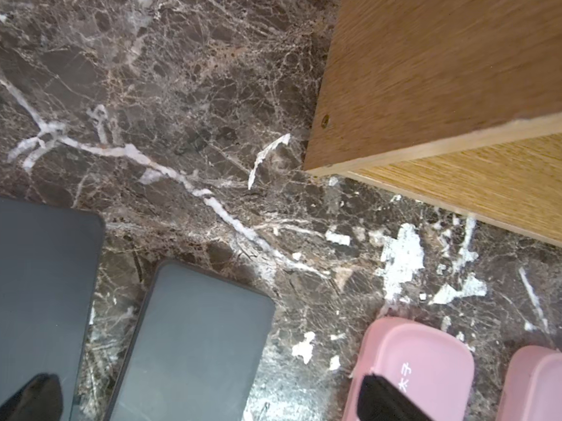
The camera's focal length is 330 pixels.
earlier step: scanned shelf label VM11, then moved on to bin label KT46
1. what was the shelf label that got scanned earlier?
the shelf label was VM11.
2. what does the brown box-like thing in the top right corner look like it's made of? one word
wood
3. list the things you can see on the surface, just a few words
dark cases, pink cases, a wooden object
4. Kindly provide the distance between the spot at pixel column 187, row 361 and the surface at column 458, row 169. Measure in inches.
Approximately 7.8 in.
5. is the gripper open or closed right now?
it's open, with its two fingertips well apart.
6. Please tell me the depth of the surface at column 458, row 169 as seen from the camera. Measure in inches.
Approximately 9.2 in.
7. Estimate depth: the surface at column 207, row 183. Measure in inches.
Approximately 7.5 in.
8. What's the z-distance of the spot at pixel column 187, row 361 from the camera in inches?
Approximately 6.3 in.
